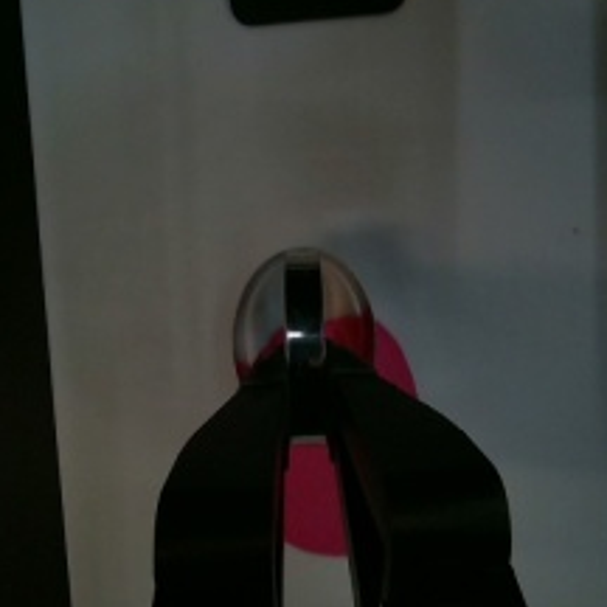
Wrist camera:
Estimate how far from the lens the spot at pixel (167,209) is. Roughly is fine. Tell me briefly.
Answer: I'd estimate 20 cm.
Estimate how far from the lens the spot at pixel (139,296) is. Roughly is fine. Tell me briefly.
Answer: I'd estimate 20 cm.
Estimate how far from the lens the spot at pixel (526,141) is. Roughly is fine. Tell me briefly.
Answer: I'd estimate 20 cm.
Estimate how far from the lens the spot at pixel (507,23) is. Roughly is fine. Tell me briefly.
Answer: I'd estimate 20 cm.
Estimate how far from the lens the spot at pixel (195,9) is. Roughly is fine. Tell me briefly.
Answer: I'd estimate 19 cm.
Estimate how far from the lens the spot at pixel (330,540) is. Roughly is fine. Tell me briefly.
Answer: I'd estimate 21 cm.
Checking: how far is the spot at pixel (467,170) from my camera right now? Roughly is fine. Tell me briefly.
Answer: The spot at pixel (467,170) sits about 20 cm away.
